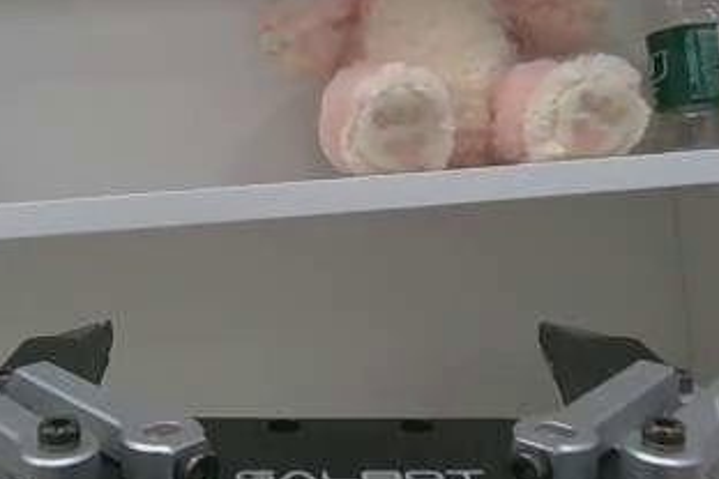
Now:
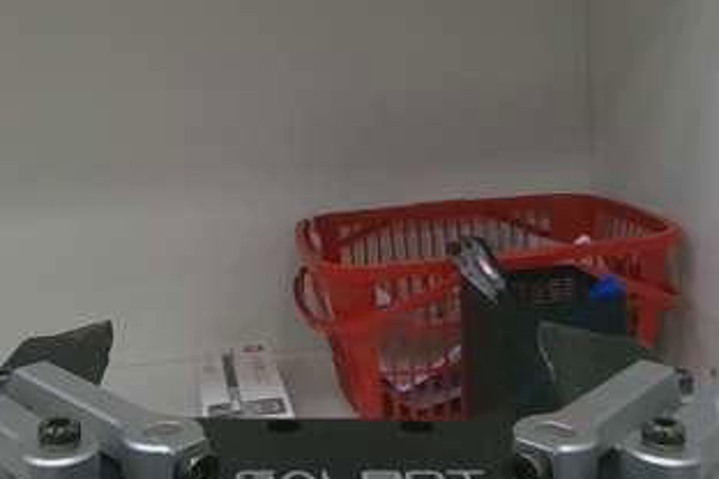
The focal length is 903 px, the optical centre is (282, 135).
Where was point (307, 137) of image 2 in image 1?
[404, 398]
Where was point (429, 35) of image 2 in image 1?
[525, 291]
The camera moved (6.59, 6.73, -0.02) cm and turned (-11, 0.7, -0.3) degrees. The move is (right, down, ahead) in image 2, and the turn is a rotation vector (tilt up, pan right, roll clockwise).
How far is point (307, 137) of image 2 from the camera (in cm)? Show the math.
Same point in image 1: (404, 398)
Lens distortion: small
With the camera's turn undone = (404, 398) rotated by (11, -0.7, 0.3) degrees = (388, 218)
Parallax in x = 388 - 307 = 81 px
Pixels from centre = 388 - 282 = 106 px
Depth = (focal length * move right - pixels from centre * move ahead) / parallax = (903 * 6.59 - 106 * (-0.02)) / 81 = (5950.77 - (-2.12)) / 81 = 5952.89 / 81 = 73.5 cm
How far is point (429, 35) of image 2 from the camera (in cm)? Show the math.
Same point in image 1: (525, 291)
Lens distortion: small
With the camera's turn undone = (525, 291) rotated by (11, -0.7, 0.3) degrees = (509, 117)
Parallax in y = 117 - 35 = 82 px
Pixels from centre = 117 - 135 = -18 px
Depth = (focal length * move down - pixels from centre * move ahead) / parallax = (903 * 6.73 - (-18) * (-0.02)) / 82 = (6077.19 - 0.36) / 82 = 6076.83 / 82 = 74.1 cm
